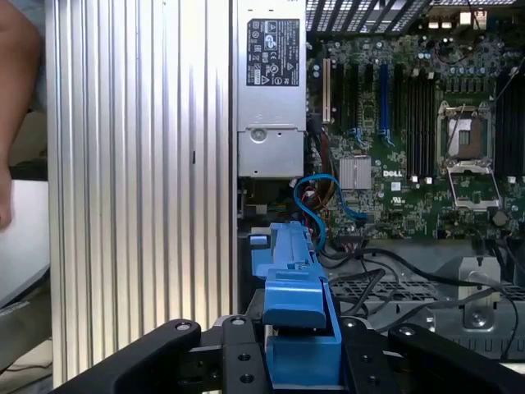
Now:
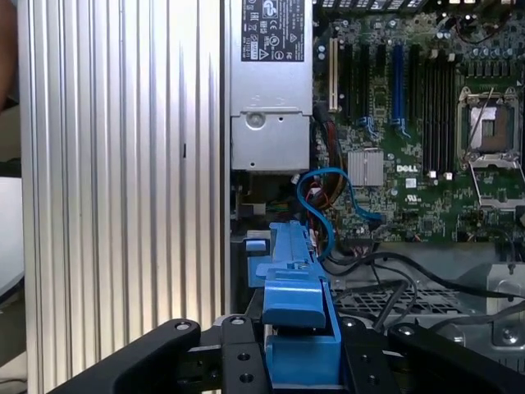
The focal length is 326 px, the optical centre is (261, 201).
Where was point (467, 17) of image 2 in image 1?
[445, 40]
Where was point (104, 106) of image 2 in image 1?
[122, 117]
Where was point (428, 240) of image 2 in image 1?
[411, 237]
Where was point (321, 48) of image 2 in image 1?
[316, 67]
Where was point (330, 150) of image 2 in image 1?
[323, 158]
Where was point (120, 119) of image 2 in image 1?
[137, 129]
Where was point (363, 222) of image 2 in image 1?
[353, 221]
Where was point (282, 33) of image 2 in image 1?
[281, 62]
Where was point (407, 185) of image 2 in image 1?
[392, 188]
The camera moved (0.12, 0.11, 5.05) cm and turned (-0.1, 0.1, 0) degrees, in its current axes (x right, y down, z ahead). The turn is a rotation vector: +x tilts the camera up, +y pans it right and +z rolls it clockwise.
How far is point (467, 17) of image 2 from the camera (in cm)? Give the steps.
In image 1: (445, 40)
Lens distortion: small
Without the rotation = (445, 40) rotated by (0.1, -0.1, 0) degrees = (444, 39)
Parallax in x = 444 - 467 = -23 px
Pixels from centre = 444 - 261 = 183 px
Depth = (focal length × move right - pixels from centre × move ahead) / parallax = (326 × 0.12 - 183 × 5.05) / (-23) = (39.12 - 924.15) / (-23) = -885.03 / (-23) = 38.5 cm
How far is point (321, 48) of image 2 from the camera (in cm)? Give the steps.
In image 1: (316, 67)
Lens distortion: small
Without the rotation = (316, 67) rotated by (0.1, -0.1, 0) degrees = (315, 66)
Parallax in y = 66 - 48 = 18 px
Pixels from centre = 66 - 201 = -135 px
Depth = (focal length × move down - pixels from centre × move ahead) / parallax = (326 × 0.11 - (-135) × 5.05) / 18 = (35.86 - (-681.75)) / 18 = 717.61 / 18 = 39.9 cm
